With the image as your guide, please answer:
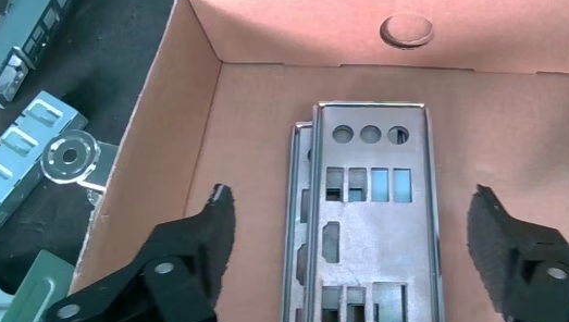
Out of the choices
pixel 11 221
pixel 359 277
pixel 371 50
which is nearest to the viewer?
pixel 359 277

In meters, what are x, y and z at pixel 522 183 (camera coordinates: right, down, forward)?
(0.104, 0.010, 0.197)

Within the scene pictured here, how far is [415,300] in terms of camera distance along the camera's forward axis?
0.173 m

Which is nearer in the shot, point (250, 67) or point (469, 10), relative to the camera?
point (469, 10)

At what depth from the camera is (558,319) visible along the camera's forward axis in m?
0.093

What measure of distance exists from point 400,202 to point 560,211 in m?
0.069

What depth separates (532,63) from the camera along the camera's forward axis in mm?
213

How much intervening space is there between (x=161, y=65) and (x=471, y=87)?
141mm

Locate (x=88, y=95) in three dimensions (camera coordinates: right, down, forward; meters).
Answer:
(-0.144, -0.048, 0.368)

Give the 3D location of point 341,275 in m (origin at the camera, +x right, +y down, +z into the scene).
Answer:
(0.022, 0.045, 0.183)

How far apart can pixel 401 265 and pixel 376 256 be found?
0.010 m

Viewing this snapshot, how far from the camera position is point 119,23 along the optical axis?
0.393m

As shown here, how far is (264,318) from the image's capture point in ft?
0.632

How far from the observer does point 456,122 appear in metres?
0.215

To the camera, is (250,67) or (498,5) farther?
(250,67)

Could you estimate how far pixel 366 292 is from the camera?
17.8cm

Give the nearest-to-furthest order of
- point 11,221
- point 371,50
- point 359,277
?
1. point 359,277
2. point 371,50
3. point 11,221

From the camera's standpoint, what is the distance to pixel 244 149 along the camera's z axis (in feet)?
0.754

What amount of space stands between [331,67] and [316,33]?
0.023 m

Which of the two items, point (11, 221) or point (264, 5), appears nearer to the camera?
point (264, 5)

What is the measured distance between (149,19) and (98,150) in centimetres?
18.7

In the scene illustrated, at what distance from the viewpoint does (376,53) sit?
0.227 metres
